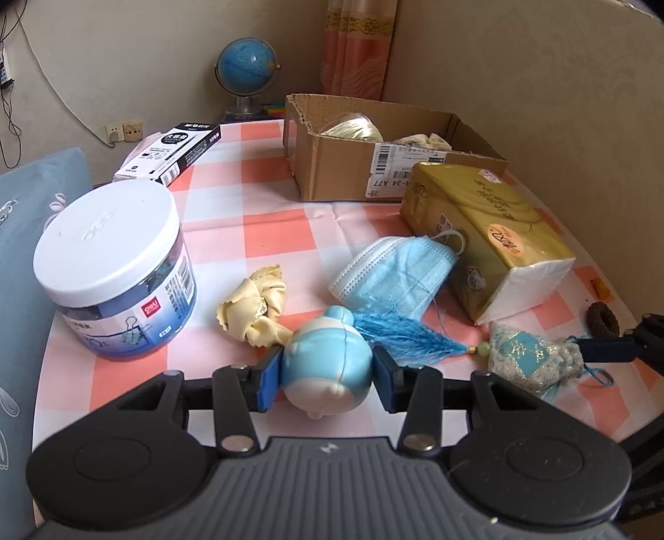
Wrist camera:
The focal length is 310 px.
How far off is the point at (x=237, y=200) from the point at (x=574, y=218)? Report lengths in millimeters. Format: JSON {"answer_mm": 431}
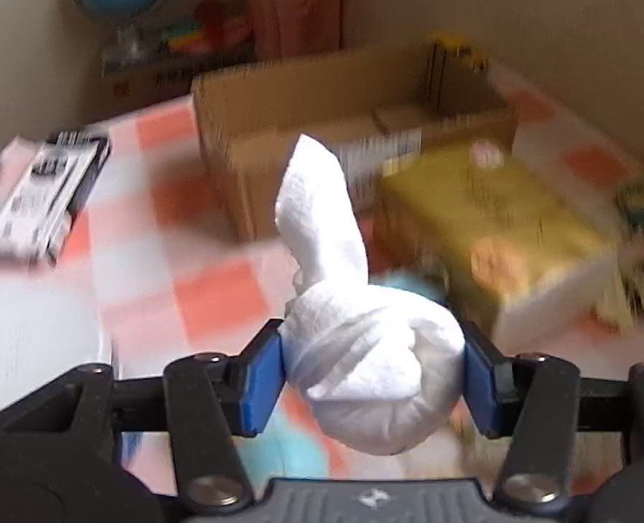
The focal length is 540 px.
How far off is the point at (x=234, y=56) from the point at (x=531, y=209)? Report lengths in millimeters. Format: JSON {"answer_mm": 907}
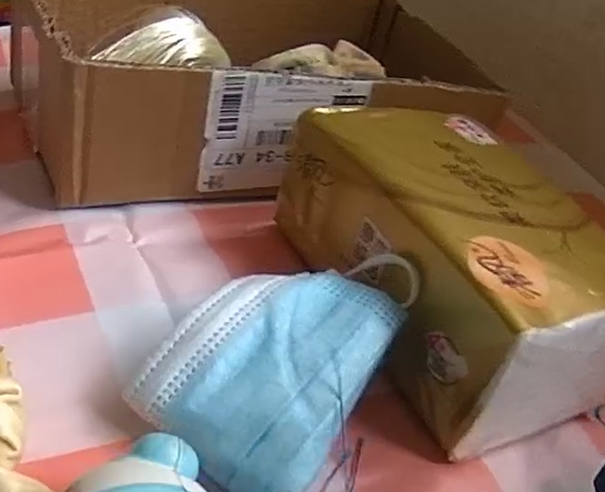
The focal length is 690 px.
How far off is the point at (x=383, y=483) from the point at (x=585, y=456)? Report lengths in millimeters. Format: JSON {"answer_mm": 91}
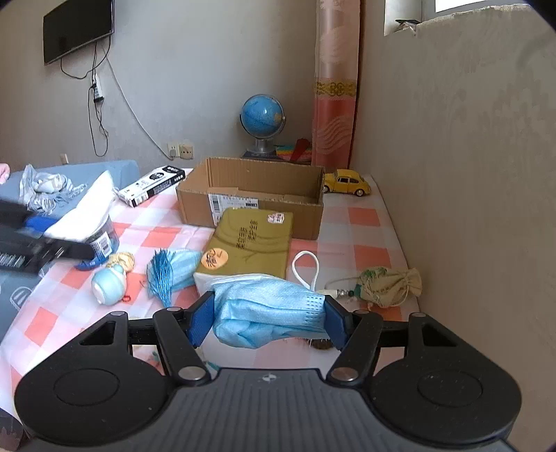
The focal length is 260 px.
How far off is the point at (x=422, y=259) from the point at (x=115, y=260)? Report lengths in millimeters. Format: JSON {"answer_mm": 422}
